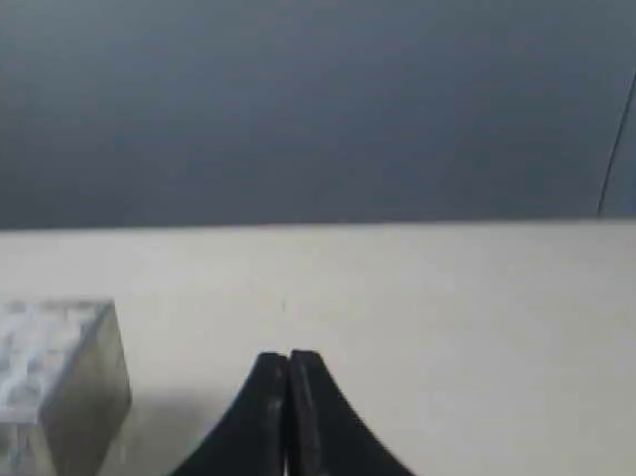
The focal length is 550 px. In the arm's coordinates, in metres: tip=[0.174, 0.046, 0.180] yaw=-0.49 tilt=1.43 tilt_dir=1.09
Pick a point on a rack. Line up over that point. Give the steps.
Rack: pixel (30, 400)
Going straight down, the gripper lands: below the image
Offset right in the image ≈ -0.151 m
Offset up in the image ≈ 0.136 m
Image right, in the arm's axes = (cos(yaw), sin(yaw)) = (cos(-0.49), sin(-0.49)) = (0.882, -0.471)
Image up, in the arm's axes = (-sin(yaw), cos(yaw)) = (0.471, 0.882)
Move = offset right * image right + offset up * image up = -0.151 * (0.882, -0.471) + 0.136 * (0.471, 0.882) = (-0.069, 0.191) m
Target = tip + move = (0.174, 0.046) + (-0.069, 0.191) = (0.105, 0.237) m
Distance to move = sqrt((-0.069)^2 + 0.191^2) = 0.203 m
Lined up before the move (within 0.02 m)? 0.203 >= 0.02, so no
